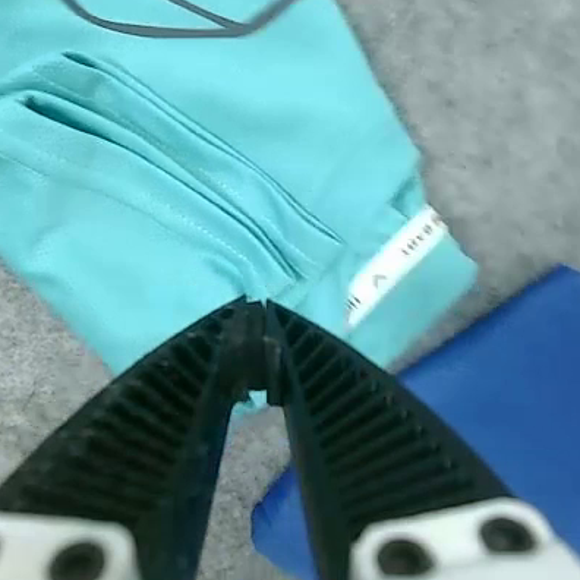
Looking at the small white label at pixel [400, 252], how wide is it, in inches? 0.5
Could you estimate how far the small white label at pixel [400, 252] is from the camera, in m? 0.206
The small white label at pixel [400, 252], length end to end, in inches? 1.6
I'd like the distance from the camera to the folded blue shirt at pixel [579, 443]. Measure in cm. 25.8
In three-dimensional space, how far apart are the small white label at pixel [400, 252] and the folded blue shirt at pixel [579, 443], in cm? 11.9
